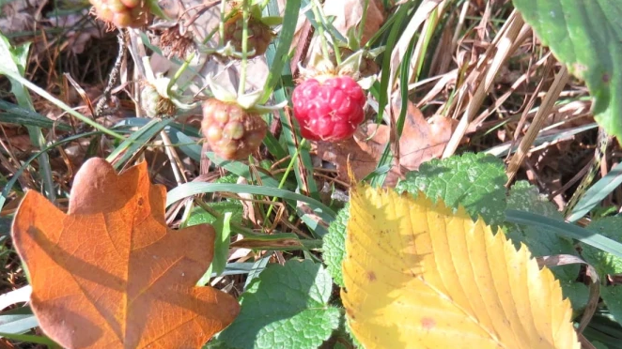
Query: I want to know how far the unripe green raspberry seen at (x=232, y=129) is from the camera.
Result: 17.4 centimetres.
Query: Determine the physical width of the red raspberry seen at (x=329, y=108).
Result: 1.4 centimetres.
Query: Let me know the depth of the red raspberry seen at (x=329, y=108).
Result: 17.8 centimetres.
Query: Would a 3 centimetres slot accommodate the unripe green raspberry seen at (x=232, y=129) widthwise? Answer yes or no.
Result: Yes.
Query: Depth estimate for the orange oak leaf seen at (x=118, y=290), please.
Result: 17.8 centimetres.
